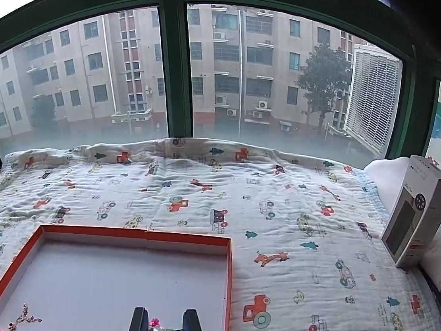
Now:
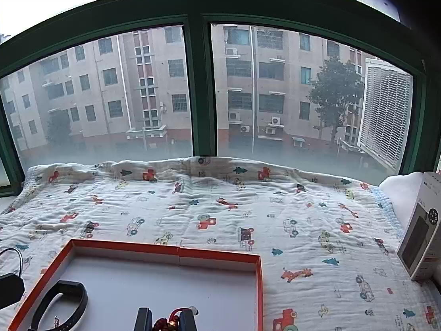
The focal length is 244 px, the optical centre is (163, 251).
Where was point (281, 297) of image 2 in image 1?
[253, 282]
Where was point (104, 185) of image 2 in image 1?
[78, 169]
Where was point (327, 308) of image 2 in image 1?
[303, 294]
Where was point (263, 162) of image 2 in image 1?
[241, 143]
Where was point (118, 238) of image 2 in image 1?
[88, 222]
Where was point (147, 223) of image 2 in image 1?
[117, 206]
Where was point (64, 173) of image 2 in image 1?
[40, 158]
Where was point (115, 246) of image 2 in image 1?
[83, 231]
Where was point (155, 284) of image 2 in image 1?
[122, 268]
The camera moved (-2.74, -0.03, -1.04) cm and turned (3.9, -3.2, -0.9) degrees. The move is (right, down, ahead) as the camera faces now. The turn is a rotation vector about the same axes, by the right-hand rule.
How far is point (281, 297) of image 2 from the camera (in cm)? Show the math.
Same point in image 1: (253, 282)
Lens distortion: too large to triangulate
Estimated depth ≈ 29.9 cm
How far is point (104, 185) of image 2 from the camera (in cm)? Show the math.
Same point in image 1: (78, 169)
Lens distortion: too large to triangulate
Estimated depth ≈ 58.6 cm
